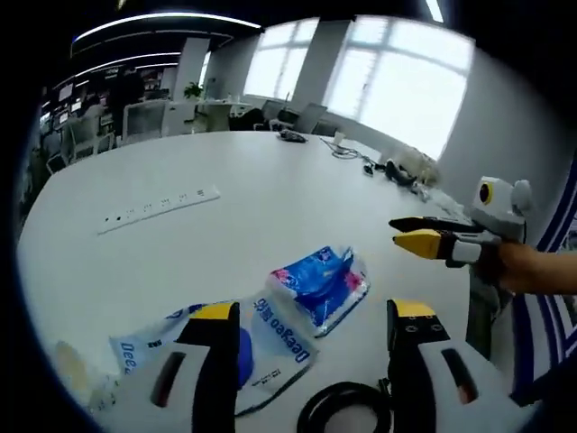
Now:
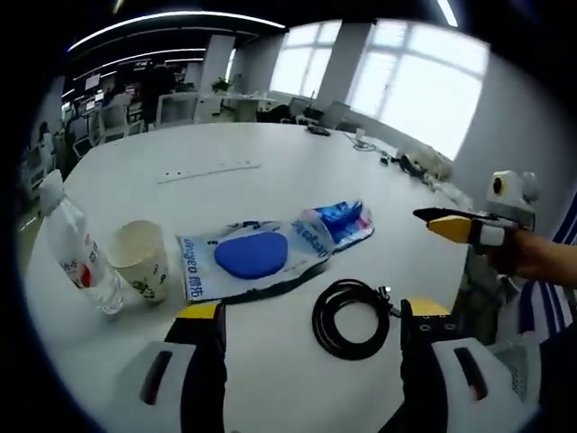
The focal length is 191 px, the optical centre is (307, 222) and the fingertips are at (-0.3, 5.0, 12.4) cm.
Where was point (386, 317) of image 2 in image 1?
[387, 412]
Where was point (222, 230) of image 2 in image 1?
[162, 324]
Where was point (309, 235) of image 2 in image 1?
[281, 327]
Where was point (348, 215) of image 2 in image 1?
[334, 274]
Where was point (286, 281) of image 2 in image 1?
[256, 405]
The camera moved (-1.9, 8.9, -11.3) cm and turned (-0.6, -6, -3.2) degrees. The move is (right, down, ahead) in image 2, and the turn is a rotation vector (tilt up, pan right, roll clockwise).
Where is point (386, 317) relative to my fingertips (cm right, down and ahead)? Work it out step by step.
Same point in image 1: (387, 412)
Lens distortion: too large to triangulate
Depth ≈ 22.2 cm
Right of the camera ≈ 10.8 cm
Down from the camera ≈ 12.9 cm
Offset = (right, down, depth) - fingertips = (10.8, 12.9, 22.2) - (-0.3, 5.0, 12.4) = (11.1, 7.9, 9.8) cm
Would the fingertips close on that exact spot? no
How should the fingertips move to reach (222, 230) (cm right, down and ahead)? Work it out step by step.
Same point in image 1: (162, 324)
Lens distortion: too large to triangulate
Depth ≈ 27.3 cm
Right of the camera ≈ -13.0 cm
Down from the camera ≈ 1.3 cm
Offset = (right, down, depth) - fingertips = (-13.0, 1.3, 27.3) - (-0.3, 5.0, 12.4) = (-12.7, -3.7, 14.9) cm
Would the fingertips close on that exact spot? no
